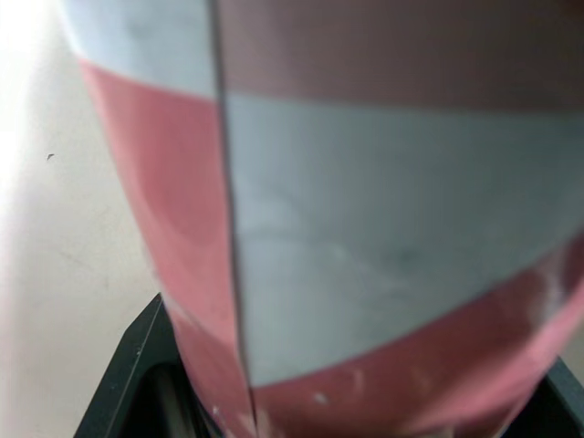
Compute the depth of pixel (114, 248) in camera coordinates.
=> Approx. 11.3 centimetres.
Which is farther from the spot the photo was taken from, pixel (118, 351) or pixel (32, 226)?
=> Pixel (32, 226).
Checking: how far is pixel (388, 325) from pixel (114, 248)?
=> Approx. 8.5 centimetres.
